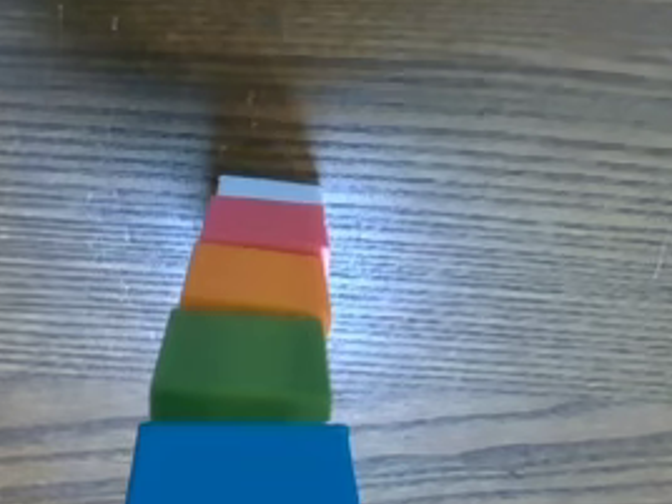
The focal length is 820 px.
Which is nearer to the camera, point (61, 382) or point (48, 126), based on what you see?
point (48, 126)

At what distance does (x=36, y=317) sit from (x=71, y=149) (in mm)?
49

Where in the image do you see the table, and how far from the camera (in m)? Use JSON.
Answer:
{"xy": [467, 312], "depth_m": 0.227}

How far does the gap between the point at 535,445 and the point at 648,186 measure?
3.12 inches

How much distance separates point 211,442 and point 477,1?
0.144 meters

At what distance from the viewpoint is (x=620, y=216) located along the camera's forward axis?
0.725 ft

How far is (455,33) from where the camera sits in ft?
0.661

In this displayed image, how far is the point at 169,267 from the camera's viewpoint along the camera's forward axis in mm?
215

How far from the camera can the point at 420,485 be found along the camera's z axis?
0.246 meters

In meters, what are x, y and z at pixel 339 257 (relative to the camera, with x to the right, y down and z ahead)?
(0.000, 0.002, 0.218)

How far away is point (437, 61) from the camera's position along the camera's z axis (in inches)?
8.01

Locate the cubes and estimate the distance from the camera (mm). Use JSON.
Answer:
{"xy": [254, 282], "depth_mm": 142}

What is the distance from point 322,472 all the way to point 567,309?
156mm

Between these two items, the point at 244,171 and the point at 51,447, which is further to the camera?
the point at 51,447

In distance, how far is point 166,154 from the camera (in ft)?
0.673

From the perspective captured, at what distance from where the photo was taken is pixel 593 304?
9.01 inches

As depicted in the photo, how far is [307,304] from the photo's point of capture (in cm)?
13.7

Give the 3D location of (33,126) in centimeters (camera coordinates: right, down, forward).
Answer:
(-7.5, -3.1, 20.0)

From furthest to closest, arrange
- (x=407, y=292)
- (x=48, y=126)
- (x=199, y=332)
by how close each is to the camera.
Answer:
(x=407, y=292)
(x=48, y=126)
(x=199, y=332)
